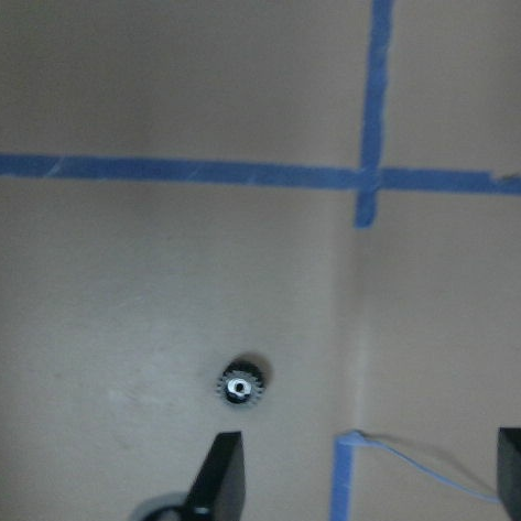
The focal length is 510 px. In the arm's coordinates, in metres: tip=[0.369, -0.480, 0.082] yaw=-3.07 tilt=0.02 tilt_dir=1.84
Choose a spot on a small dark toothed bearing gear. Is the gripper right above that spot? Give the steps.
Small dark toothed bearing gear: pixel (241, 382)
Spot straight below the gripper: (354, 359)
Offset right in the picture ≈ -0.054 m
Offset up in the picture ≈ -0.009 m
Picture right, in the arm's axes = (cos(yaw), sin(yaw)) = (cos(-3.07), sin(-3.07)) = (-0.997, -0.072)
Picture up, in the arm's axes = (-sin(yaw), cos(yaw)) = (0.072, -0.997)
Move = offset right × picture right + offset up × picture up = -0.054 × (-0.997, -0.072) + (-0.009) × (0.072, -0.997) = (0.053, 0.013) m
Target = tip + move = (0.369, -0.480) + (0.053, 0.013) = (0.422, -0.467) m
Length of the move = √(0.053² + 0.013²) = 0.055 m
Lined up (within 0.02 m)? 0.055 ≥ 0.02, so no
